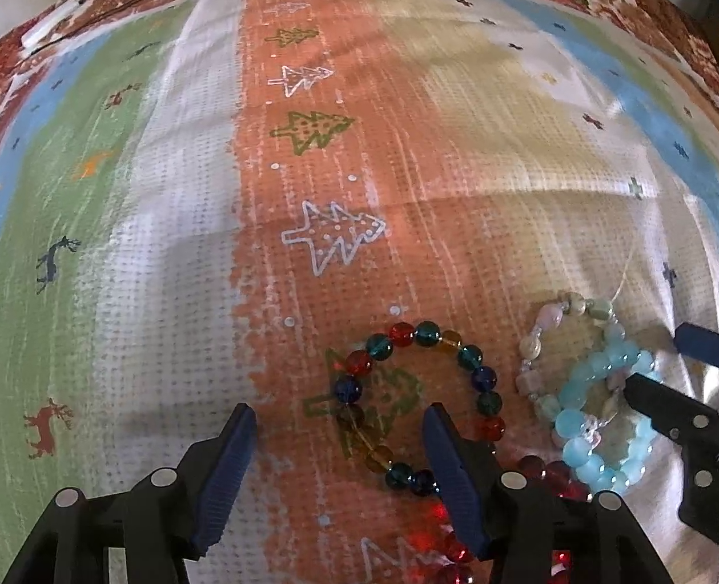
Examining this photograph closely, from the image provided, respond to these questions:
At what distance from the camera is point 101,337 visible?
11.6 cm

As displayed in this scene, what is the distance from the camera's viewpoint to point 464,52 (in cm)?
21.7

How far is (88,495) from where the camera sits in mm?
88

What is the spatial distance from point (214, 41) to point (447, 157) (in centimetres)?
22.6

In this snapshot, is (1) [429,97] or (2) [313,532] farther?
(1) [429,97]

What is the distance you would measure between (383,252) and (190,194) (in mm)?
97

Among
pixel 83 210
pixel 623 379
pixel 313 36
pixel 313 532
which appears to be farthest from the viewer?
pixel 313 36

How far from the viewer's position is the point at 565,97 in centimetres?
20.1

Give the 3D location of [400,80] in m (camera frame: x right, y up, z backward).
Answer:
(0.028, 0.135, -0.194)

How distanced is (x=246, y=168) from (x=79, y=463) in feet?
0.504

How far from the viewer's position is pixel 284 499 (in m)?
0.098

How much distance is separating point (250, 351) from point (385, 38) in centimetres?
25.0

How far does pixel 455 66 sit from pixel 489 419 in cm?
22.6

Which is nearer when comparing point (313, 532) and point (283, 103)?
point (313, 532)

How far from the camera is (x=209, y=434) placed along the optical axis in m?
0.105

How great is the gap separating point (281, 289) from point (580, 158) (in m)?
0.186

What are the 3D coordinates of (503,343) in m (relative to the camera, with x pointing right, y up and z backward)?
(0.056, -0.019, -0.127)

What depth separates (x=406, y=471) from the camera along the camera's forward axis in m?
0.104

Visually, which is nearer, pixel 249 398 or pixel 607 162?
pixel 249 398

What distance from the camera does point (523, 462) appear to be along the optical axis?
4.19 inches

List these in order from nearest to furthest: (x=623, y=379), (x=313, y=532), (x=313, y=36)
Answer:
(x=313, y=532) < (x=623, y=379) < (x=313, y=36)

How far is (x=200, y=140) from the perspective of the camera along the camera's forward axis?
168mm

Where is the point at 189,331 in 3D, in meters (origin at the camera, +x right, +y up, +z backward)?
(-0.064, -0.014, -0.121)
